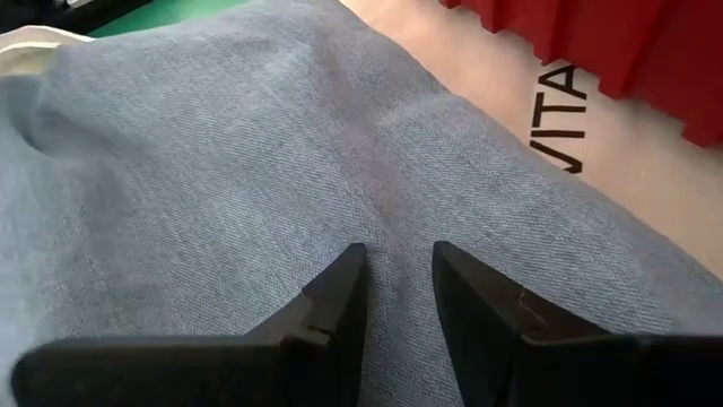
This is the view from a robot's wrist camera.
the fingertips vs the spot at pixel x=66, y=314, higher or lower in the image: higher
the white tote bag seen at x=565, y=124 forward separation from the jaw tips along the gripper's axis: 0.062 m
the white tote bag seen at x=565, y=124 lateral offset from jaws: right: 0.077 m
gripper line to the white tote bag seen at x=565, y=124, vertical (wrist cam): up: 0.033 m
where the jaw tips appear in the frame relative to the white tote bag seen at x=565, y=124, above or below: below
